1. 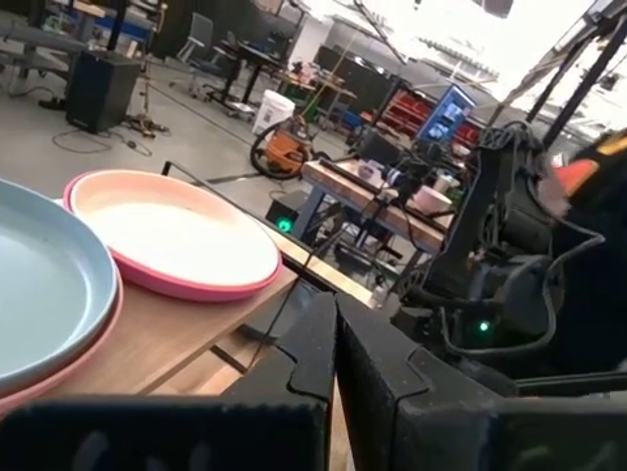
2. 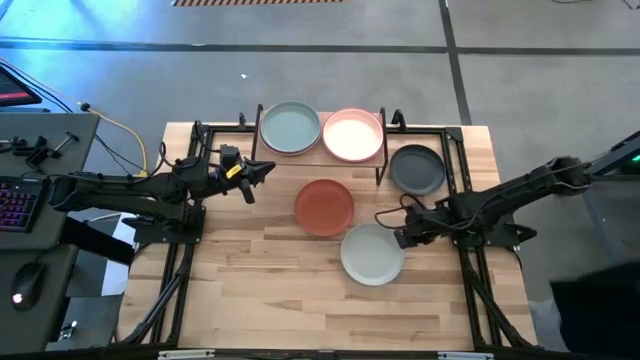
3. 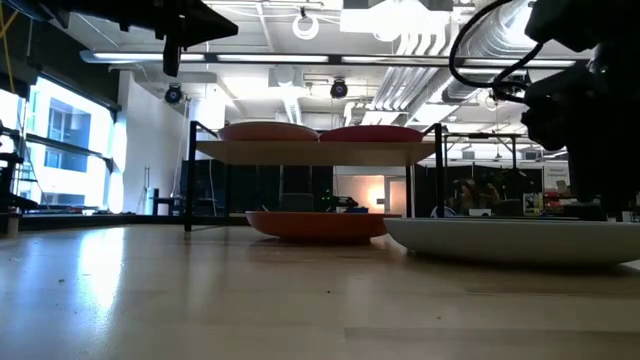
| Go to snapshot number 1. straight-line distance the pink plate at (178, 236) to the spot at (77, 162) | 2.77 metres |
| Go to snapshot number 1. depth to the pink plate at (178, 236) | 0.39 metres |
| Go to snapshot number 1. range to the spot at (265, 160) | 4.40 metres |
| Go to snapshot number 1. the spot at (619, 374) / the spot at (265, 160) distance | 4.02 metres |
